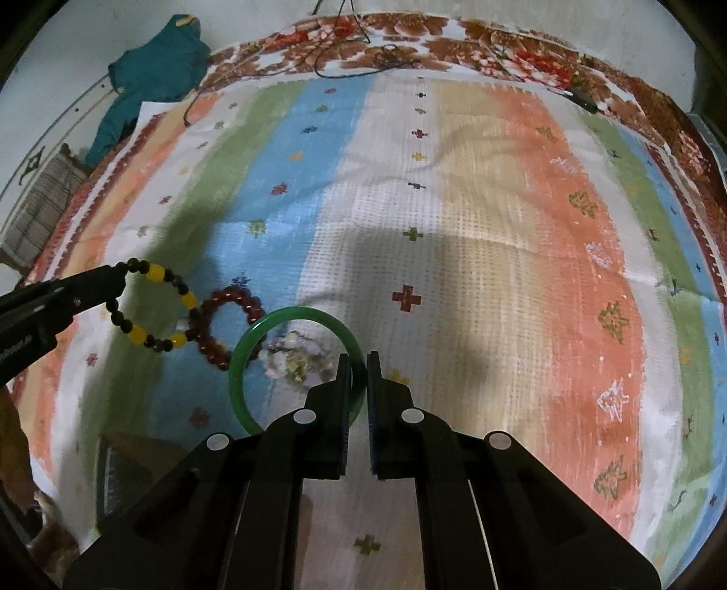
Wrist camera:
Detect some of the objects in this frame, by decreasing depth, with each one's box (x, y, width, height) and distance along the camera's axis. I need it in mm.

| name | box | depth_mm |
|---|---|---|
| black cable | [183, 0, 237, 128] | 430 |
| dark red beaded bracelet | [189, 285, 76, 86] | 213 |

